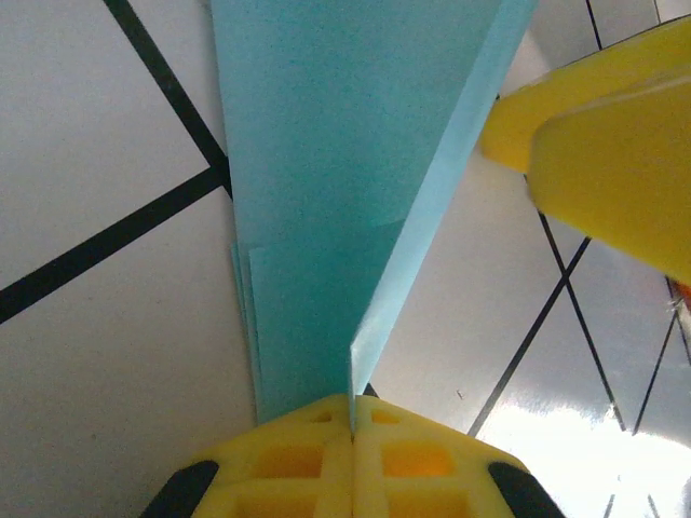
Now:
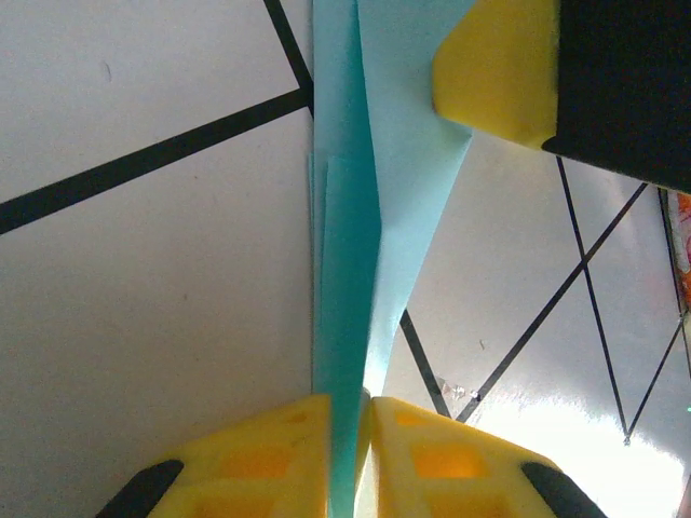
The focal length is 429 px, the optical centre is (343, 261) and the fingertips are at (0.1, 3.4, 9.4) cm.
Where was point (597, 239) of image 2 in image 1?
[576, 251]
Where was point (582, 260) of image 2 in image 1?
[563, 276]
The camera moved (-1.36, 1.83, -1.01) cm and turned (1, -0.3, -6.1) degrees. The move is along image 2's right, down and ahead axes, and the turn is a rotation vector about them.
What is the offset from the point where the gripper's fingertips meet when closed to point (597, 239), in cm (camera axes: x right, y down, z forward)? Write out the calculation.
Match in image 1: (576, 251)
Lens distortion: small
Corrected for the turn = (576, 251) rotated by (-1, 0.3, 6.1) degrees = (578, 283)
Parallax in y = 283 - 239 = 44 px
Pixels from centre = 283 - 261 = 22 px
Depth = (focal length × move down - pixels from centre × move ahead) / parallax = (429 × 1.83 - 22 × (-1.01)) / 44 = (785.07 - (-22.22)) / 44 = 807.29 / 44 = 18.3 cm
Right of the camera ≈ 11.0 cm
Down from the camera ≈ -1.0 cm
Offset = (right, down, depth) - fingertips = (11.0, -1.0, 18.3) - (0.1, 3.4, 9.4) = (10.9, -4.4, 8.9) cm
Would the fingertips close on that exact spot? no
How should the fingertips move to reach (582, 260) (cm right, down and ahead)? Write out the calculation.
Match in image 1: (563, 276)
Lens distortion: small
Corrected for the turn = (563, 276) rotated by (-1, 0.3, 6.1) degrees = (563, 307)
Parallax in y = 307 - 260 = 47 px
Pixels from centre = 307 - 261 = 46 px
Depth = (focal length × move down - pixels from centre × move ahead) / parallax = (429 × 1.83 - 46 × (-1.01)) / 47 = (785.07 - (-46.46)) / 47 = 831.53 / 47 = 17.7 cm
Right of the camera = (x - centre x) × depth / focal length = (582 - 343) × 17.7 / 429 = 9.9 cm
Down from the camera = (y - centre y) × depth / focal length = (260 - 261) × 17.7 / 429 = 0.0 cm
Offset = (right, down, depth) - fingertips = (9.9, 0.0, 17.7) - (0.1, 3.4, 9.4) = (9.8, -3.4, 8.3) cm
Would the fingertips close on that exact spot? no
